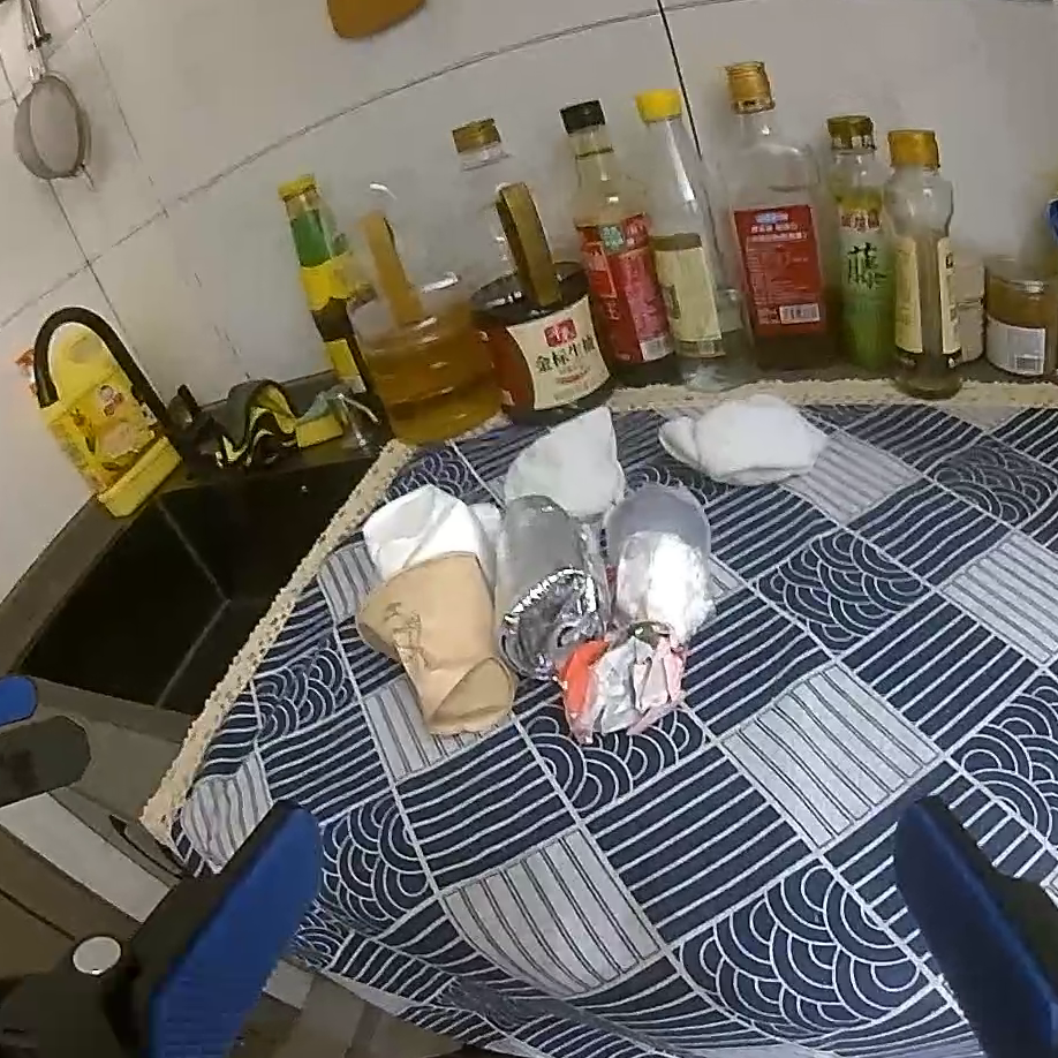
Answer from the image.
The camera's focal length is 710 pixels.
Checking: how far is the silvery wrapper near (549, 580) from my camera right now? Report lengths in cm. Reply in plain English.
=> The distance between the lens and the silvery wrapper near (549, 580) is 32.8 cm.
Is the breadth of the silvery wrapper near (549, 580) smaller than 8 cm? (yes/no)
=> yes
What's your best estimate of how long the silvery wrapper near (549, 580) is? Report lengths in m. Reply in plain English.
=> The actual length of the silvery wrapper near (549, 580) is close to 0.088 m.
